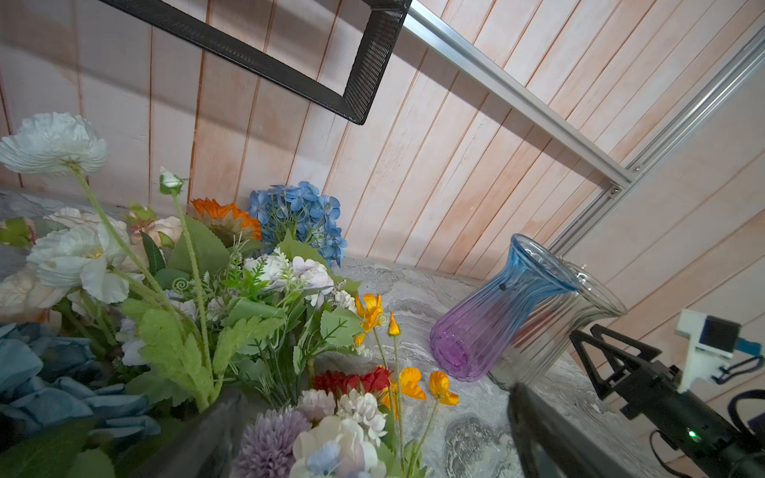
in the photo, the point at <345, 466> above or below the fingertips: below
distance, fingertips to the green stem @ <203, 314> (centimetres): 19.2
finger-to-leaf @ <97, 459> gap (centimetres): 17.9
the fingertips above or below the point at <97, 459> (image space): above
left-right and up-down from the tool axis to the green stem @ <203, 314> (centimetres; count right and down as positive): (-14.1, 6.0)
